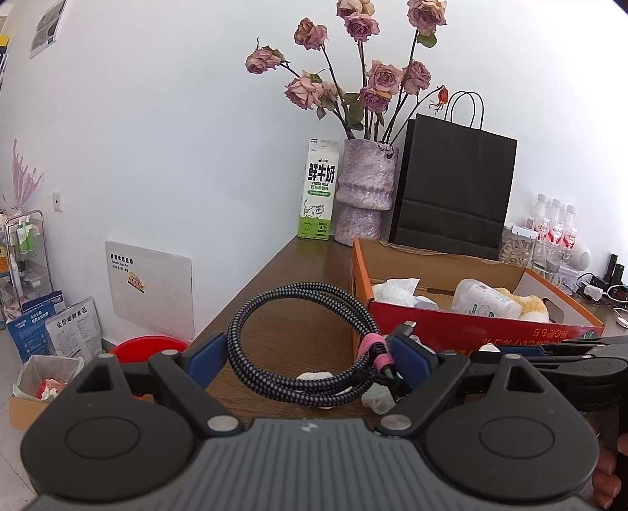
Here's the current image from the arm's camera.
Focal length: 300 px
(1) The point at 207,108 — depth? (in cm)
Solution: 74.8 cm
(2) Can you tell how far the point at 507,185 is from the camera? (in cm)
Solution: 55.2 cm
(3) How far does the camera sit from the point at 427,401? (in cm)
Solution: 6.7 cm
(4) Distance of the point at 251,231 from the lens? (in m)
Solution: 0.829 m
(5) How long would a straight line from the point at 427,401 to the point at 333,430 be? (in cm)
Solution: 2.8 cm
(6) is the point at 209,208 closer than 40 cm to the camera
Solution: no
